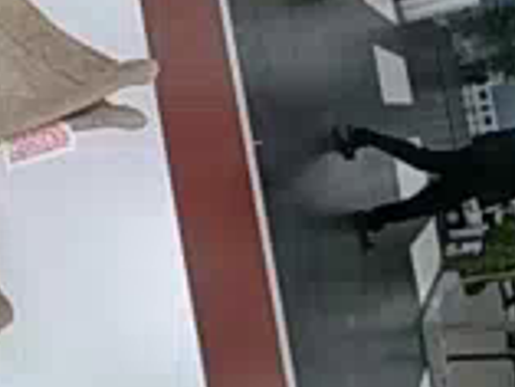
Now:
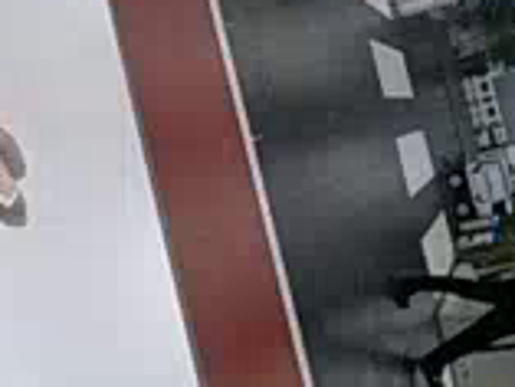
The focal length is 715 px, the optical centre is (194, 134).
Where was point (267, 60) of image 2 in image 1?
[272, 64]
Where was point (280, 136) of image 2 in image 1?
[280, 139]
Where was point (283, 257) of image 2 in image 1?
[275, 260]
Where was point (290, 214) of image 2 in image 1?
[285, 218]
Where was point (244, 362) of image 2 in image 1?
[231, 362]
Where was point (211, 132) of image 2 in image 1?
[214, 136]
